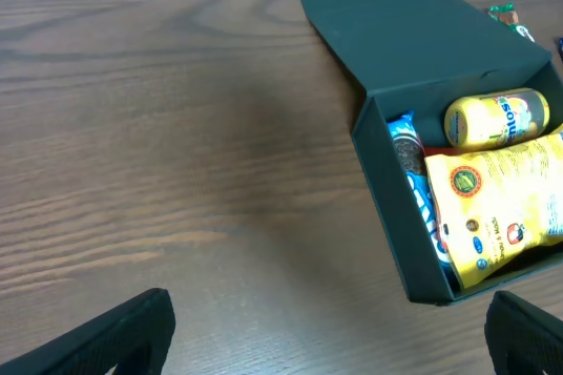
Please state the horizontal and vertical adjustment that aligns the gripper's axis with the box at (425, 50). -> right: 9.9 centimetres, up: 4.5 centimetres
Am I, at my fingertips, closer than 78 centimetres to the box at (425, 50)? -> yep
